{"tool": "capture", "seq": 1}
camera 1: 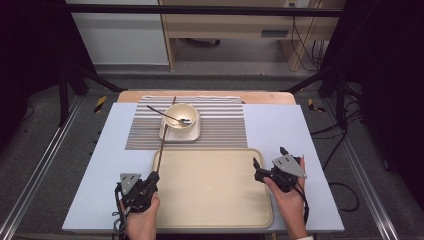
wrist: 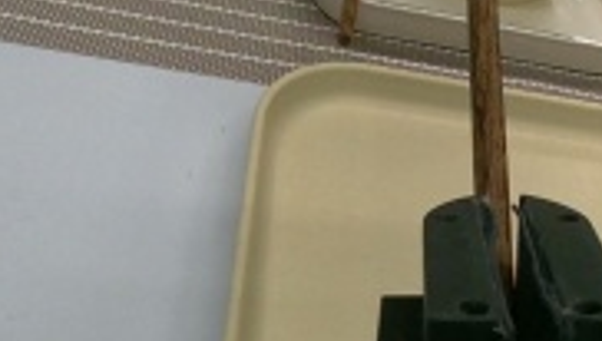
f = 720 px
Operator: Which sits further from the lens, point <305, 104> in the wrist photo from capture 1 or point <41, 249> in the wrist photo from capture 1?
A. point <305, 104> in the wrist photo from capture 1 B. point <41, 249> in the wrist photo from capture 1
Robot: A. point <305, 104> in the wrist photo from capture 1
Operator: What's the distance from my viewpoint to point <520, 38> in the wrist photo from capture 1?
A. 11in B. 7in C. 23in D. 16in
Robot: A. 11in
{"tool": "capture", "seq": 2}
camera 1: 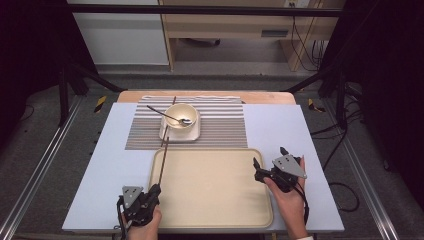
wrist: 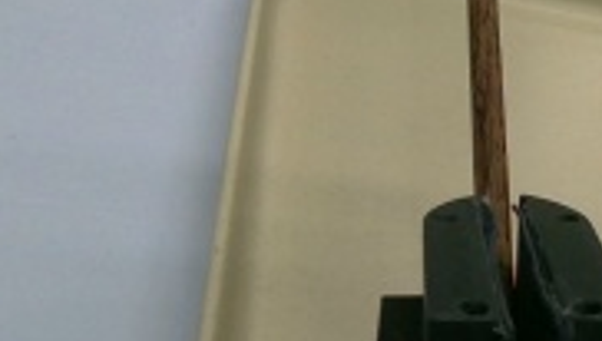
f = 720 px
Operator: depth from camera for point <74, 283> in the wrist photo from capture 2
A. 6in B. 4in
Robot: A. 6in
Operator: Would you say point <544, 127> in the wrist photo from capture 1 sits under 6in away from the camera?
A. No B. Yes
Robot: A. No
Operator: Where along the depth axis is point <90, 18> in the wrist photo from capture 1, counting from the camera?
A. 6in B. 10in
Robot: B. 10in
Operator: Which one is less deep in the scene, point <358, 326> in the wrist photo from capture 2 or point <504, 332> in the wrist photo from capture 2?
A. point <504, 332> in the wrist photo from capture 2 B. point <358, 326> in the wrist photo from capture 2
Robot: A. point <504, 332> in the wrist photo from capture 2
